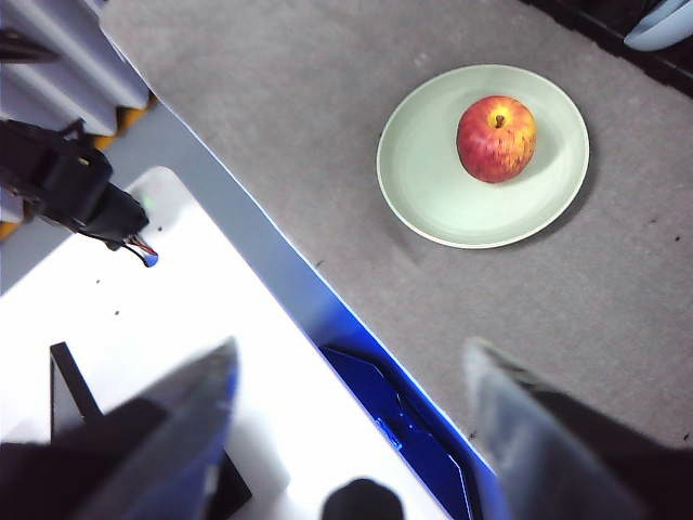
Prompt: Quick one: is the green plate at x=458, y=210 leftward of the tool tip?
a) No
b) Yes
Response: a

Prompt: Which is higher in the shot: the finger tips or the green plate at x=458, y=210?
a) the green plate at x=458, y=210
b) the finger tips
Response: a

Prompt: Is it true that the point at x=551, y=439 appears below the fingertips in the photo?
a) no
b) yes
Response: b

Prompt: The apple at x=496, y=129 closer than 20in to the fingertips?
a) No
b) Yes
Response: b

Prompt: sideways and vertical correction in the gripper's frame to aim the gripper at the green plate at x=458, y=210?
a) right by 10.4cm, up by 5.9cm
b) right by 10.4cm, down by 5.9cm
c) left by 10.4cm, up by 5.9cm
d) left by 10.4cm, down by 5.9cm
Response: b

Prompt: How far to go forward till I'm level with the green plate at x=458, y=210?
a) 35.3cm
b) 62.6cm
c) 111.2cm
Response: a

